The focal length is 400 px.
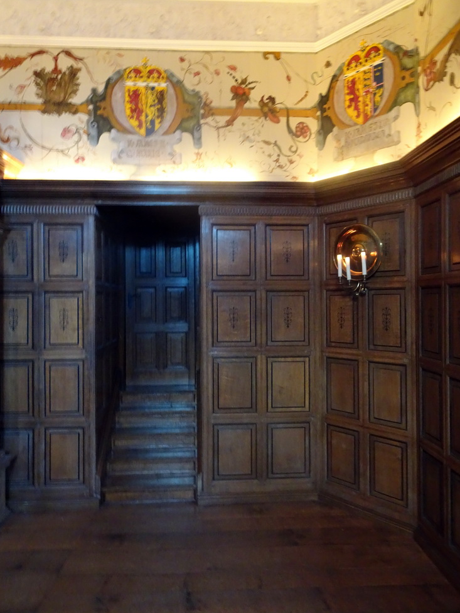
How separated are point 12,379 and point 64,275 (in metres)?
0.94

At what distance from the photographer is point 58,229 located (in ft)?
10.7

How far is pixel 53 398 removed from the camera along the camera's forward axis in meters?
3.26

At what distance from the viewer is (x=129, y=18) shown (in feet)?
10.7

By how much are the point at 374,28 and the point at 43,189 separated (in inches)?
111

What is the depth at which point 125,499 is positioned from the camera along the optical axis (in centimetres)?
331

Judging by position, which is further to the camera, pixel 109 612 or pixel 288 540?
pixel 288 540

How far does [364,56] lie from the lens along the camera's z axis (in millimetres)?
3100

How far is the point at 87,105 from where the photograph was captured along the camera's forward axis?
10.7 ft

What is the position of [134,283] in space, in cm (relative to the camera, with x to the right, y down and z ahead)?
(-105, -25, 441)

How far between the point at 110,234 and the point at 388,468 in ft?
10.2

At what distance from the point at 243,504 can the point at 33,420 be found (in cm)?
185

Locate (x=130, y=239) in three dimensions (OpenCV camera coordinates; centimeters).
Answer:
(-109, -73, 438)

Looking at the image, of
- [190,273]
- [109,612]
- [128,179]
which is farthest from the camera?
[190,273]

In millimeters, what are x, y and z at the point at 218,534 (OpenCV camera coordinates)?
(-82, 1641, 2897)

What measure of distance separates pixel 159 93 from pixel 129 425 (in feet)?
9.66

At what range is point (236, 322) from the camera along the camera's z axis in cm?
335

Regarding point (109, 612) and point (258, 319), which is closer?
point (109, 612)

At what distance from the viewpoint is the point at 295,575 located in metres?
2.48

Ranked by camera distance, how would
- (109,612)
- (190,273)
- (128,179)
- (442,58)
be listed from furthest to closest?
(190,273)
(128,179)
(442,58)
(109,612)

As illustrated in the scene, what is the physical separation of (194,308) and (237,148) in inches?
70.9

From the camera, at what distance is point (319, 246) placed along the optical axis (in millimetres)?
3366

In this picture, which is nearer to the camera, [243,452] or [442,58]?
[442,58]
